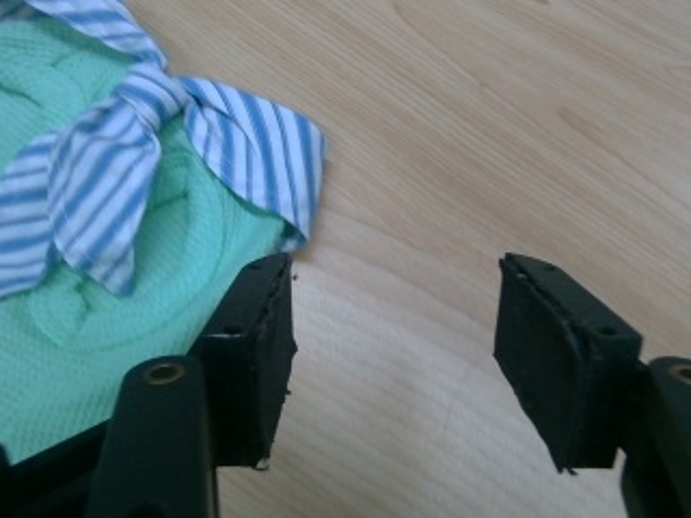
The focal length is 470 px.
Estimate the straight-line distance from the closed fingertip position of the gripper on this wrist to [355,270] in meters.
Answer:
0.060

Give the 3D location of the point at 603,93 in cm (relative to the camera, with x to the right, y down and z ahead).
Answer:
(11.4, -7.3, 20.4)

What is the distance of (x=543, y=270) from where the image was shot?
92mm

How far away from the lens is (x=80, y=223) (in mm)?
150

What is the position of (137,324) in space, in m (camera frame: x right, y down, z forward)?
(-0.069, 0.022, 0.155)

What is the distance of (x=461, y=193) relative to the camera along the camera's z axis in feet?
0.605

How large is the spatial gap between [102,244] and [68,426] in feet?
0.188

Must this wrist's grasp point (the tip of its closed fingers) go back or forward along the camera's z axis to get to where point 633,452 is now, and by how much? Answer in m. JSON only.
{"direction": "back", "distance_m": 0.044}

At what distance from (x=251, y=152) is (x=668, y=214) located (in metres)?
0.166

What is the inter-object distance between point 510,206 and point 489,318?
47 mm

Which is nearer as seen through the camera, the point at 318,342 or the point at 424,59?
the point at 318,342

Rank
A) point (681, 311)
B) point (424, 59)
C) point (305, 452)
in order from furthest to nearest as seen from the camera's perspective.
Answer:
point (424, 59), point (681, 311), point (305, 452)

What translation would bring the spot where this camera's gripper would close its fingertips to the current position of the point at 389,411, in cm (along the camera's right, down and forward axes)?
(0.4, 4.2, 4.4)

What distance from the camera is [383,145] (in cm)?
19.0

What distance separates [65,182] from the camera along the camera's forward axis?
0.153 m

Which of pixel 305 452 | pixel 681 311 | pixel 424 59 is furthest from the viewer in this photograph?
pixel 424 59

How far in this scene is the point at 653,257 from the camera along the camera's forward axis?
17.9 cm

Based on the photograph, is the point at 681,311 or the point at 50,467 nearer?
the point at 50,467

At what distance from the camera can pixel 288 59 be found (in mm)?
202

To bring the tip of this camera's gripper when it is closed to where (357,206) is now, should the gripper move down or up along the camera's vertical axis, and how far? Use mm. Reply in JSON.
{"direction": "up", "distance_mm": 29}

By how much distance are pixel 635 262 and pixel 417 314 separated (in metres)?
0.089

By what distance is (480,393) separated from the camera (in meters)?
0.159

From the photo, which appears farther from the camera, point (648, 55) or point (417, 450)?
point (648, 55)

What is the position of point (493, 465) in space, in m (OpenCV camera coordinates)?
(0.048, 0.068, 0.152)

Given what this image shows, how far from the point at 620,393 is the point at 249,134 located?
0.143 meters

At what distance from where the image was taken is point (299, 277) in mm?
170
